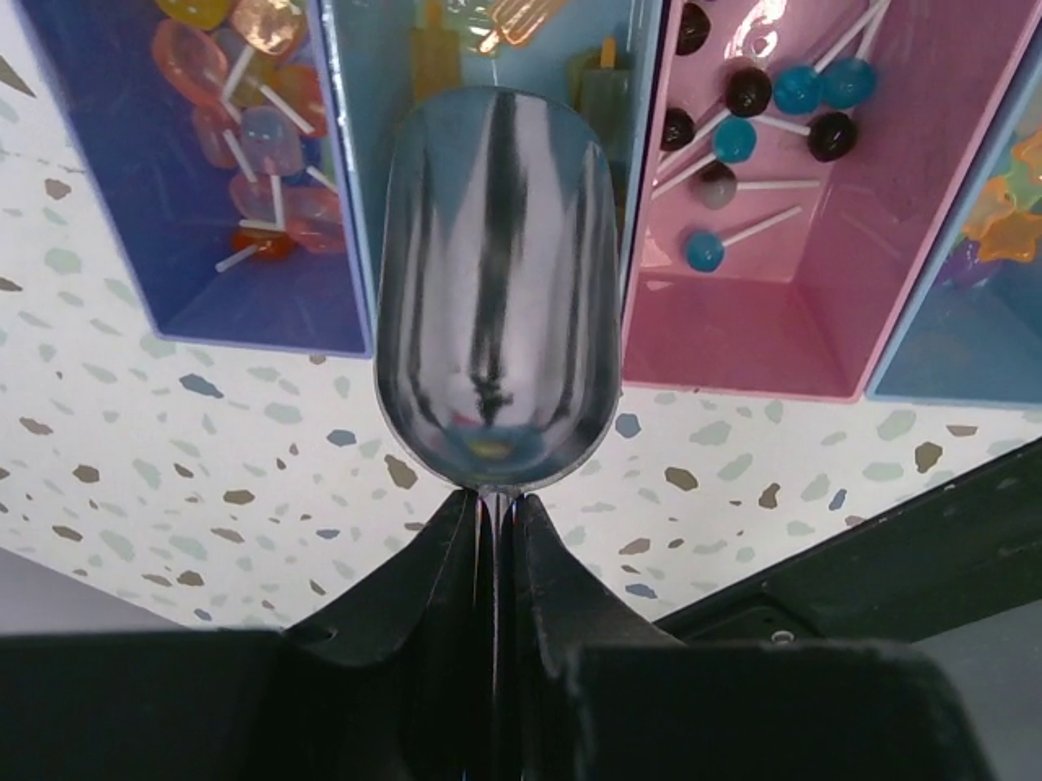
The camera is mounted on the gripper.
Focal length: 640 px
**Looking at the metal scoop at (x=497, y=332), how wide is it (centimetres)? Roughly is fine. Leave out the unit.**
5

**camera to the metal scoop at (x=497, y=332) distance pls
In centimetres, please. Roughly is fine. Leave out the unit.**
13

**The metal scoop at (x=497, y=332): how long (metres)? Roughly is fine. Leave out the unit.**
0.08

